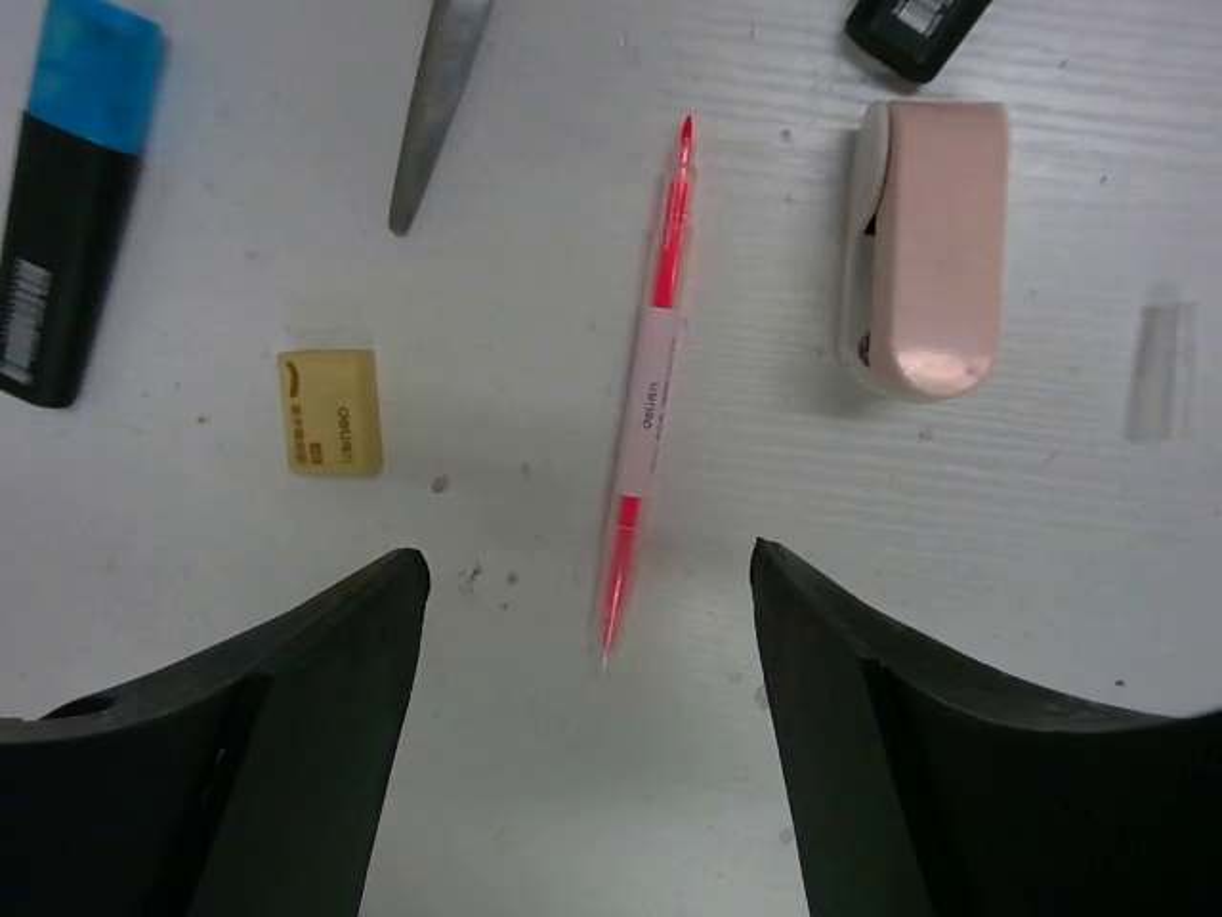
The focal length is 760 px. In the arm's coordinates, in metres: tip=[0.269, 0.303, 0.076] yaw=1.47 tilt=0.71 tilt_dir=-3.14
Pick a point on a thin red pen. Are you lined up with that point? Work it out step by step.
Thin red pen: pixel (659, 319)
Spot straight below the gripper: (615, 502)
Error right in the image ≈ 0.012 m
Error up in the image ≈ 0.047 m
Image right, in the arm's axes = (cos(yaw), sin(yaw)) = (cos(1.47), sin(1.47)) = (0.101, 0.995)
Image up, in the arm's axes = (-sin(yaw), cos(yaw)) = (-0.995, 0.101)
Move = error right · image right + error up · image up = 0.012 · (0.101, 0.995) + 0.047 · (-0.995, 0.101) = (-0.046, 0.017) m
New position = tip + move = (0.269, 0.303) + (-0.046, 0.017) = (0.223, 0.320) m
Distance to move = √((-0.046)² + 0.017²) = 0.049 m
Lined up (within 0.02 m)? 0.049 ≥ 0.02, so no
